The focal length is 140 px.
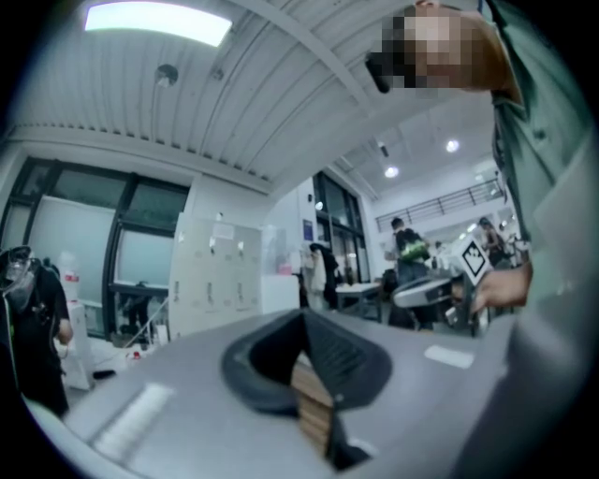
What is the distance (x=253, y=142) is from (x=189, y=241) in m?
1.415

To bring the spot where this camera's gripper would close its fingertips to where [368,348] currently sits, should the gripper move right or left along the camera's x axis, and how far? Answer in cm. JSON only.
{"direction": "right", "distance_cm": 2.3}

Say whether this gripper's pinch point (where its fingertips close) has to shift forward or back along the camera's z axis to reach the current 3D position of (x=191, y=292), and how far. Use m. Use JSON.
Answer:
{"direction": "forward", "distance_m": 0.904}

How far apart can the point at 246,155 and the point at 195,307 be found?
6.407ft

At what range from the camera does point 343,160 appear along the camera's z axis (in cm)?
440.0

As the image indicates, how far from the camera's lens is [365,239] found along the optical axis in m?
5.658

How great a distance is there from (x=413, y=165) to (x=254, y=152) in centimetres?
669.6

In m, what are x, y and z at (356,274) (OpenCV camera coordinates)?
(1.874, 1.153, 4.515)

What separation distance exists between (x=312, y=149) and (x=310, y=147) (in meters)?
0.078

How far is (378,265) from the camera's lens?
18.066ft

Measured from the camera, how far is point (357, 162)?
15.579 feet

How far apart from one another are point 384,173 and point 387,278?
442.6 cm

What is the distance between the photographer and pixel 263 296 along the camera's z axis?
1.448m

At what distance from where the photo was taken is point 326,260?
2.464 meters

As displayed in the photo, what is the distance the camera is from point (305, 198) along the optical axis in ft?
10.138

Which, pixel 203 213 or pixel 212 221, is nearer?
pixel 212 221

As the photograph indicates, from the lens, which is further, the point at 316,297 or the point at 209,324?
the point at 316,297

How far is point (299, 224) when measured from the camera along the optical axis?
9.059ft

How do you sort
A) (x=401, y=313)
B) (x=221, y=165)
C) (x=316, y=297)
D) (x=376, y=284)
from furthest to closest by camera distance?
(x=316, y=297) → (x=376, y=284) → (x=221, y=165) → (x=401, y=313)

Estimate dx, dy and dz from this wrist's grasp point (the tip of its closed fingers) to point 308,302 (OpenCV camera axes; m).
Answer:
(0.111, 0.910, 1.964)

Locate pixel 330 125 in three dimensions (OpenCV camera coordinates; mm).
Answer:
(346, -1322, 1338)

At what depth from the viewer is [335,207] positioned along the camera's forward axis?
15.514ft

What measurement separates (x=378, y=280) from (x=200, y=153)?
6040 mm

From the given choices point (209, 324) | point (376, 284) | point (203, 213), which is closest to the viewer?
point (209, 324)

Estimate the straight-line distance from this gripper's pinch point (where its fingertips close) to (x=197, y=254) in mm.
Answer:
1396

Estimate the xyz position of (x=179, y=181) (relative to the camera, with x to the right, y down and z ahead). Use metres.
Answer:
(-1.767, -0.870, 1.586)

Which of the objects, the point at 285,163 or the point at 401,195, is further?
the point at 401,195
